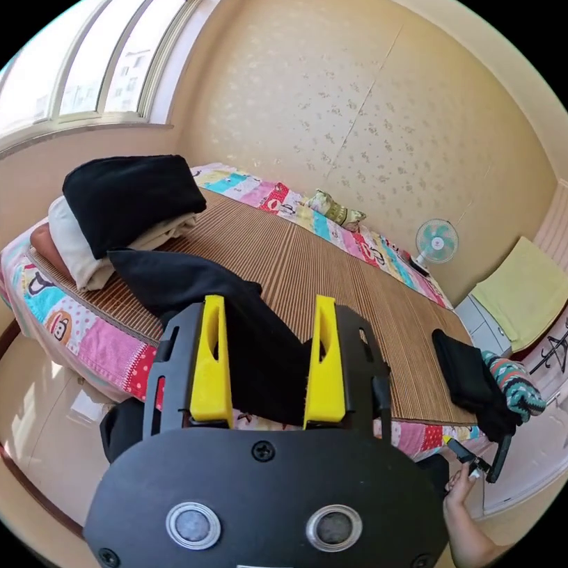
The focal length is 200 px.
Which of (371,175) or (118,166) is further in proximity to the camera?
(371,175)

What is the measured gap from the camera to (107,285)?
15.10 inches

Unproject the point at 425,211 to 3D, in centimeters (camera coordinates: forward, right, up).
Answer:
(177.6, 155.2, 80.9)

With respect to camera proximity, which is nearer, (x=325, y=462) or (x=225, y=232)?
(x=325, y=462)

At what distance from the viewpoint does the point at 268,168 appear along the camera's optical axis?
6.043ft

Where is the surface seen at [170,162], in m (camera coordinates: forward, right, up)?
(0.511, -0.359, 0.403)

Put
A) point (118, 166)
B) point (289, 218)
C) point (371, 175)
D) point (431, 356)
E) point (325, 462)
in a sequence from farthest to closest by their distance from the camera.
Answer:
1. point (371, 175)
2. point (289, 218)
3. point (431, 356)
4. point (118, 166)
5. point (325, 462)

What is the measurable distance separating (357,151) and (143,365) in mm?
2206

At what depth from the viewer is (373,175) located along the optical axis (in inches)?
67.71

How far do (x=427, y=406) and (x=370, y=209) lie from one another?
1894 mm

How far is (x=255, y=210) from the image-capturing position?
113.5 centimetres

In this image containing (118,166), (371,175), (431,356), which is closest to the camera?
(118,166)

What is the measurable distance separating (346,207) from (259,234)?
1401mm

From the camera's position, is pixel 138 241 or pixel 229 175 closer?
pixel 138 241

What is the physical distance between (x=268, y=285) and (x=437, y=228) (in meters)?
1.858

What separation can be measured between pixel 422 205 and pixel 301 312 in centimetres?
207.2

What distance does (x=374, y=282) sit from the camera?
106.0 cm

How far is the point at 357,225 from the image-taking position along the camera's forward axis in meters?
1.776

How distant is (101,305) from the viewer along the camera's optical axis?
342 millimetres

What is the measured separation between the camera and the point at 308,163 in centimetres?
177.4

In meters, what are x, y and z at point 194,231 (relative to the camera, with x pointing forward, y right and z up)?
(0.735, -0.359, 0.217)

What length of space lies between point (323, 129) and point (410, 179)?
99.9 cm

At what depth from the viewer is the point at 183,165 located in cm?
56.6
